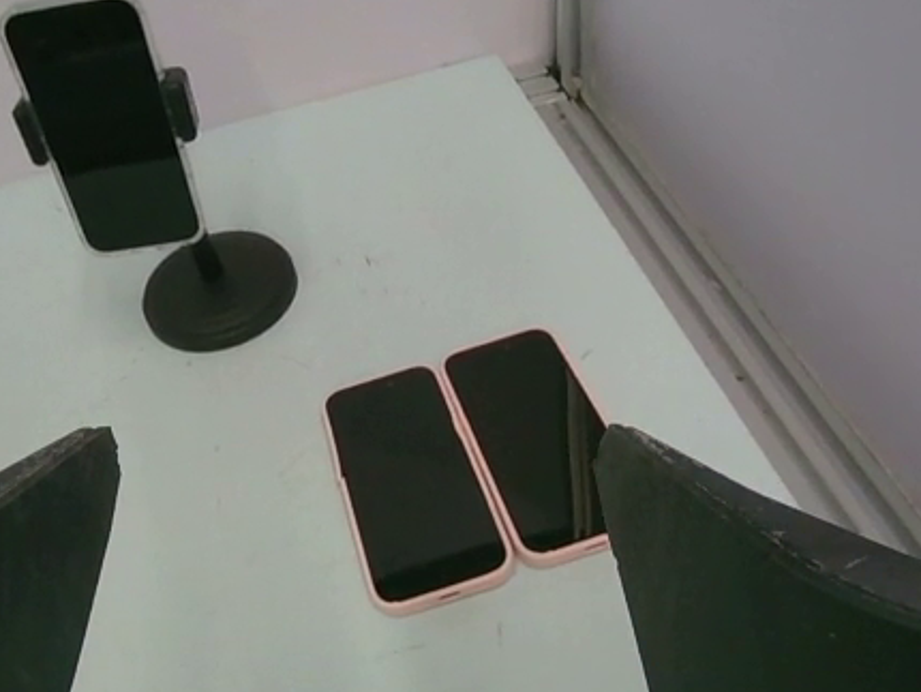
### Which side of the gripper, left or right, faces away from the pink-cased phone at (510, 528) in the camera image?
Left.

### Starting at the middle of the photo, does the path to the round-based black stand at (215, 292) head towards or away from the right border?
Away from.

